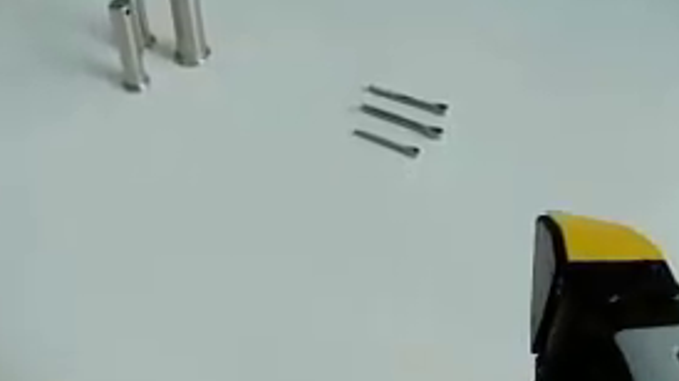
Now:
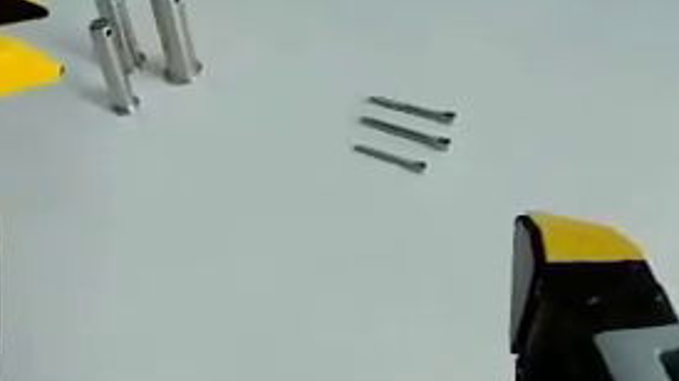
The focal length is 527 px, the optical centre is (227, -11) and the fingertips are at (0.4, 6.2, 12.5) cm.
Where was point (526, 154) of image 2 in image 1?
[516, 151]
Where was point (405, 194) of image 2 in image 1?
[400, 181]
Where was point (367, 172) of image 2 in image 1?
[364, 158]
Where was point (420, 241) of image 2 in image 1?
[414, 221]
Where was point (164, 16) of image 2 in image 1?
[179, 0]
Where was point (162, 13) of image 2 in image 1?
out of view
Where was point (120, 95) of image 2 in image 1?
[133, 73]
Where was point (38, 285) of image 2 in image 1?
[37, 261]
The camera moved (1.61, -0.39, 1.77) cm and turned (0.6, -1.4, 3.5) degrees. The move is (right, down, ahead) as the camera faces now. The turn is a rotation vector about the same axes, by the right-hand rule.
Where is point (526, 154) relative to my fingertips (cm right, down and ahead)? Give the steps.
Match in image 1: (516, 151)
Lens distortion: too large to triangulate
Depth ≈ 23.1 cm
Right of the camera ≈ 15.5 cm
Down from the camera ≈ 8.5 cm
Offset = (right, down, depth) - fingertips = (15.5, 8.5, 23.1) - (0.4, 6.2, 12.5) = (15.1, 2.3, 10.6) cm
Between the fingers? no
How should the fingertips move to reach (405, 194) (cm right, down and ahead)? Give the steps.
Match in image 1: (400, 181)
Lens distortion: significant, but it mostly cancels in the depth
With the camera's turn undone = (400, 181) rotated by (-0.6, 1.4, -3.5) degrees = (427, 177)
Parallax in x = 427 - 405 = 22 px
Pixels from centre = 427 - 227 = 200 px
Depth = (focal length * move right - pixels from centre * move ahead) / parallax = (527 * 1.61 - 200 * 1.77) / 22 = (848.47 - 354) / 22 = 494.47 / 22 = 22.5 cm
Right of the camera ≈ 8.4 cm
Down from the camera ≈ 9.7 cm
Offset = (right, down, depth) - fingertips = (8.4, 9.7, 22.5) - (0.4, 6.2, 12.5) = (8.0, 3.5, 10.0) cm
Between the fingers? no
